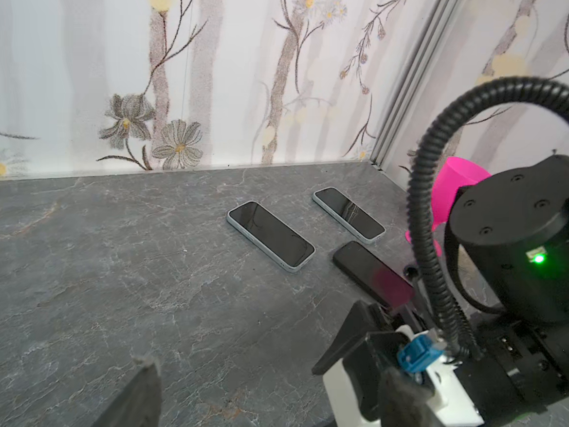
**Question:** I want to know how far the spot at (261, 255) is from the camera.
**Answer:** 509 mm

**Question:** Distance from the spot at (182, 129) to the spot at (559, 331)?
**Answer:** 598 mm

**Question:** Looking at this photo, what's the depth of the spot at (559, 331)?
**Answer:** 196 mm

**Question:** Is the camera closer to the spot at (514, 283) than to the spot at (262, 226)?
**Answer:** Yes

